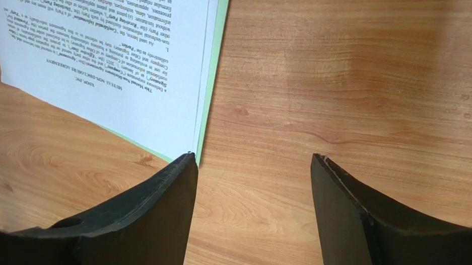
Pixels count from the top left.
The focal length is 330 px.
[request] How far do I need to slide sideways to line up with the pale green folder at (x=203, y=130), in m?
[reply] left by 0.035
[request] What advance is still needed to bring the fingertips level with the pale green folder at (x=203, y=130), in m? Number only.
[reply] 0.061
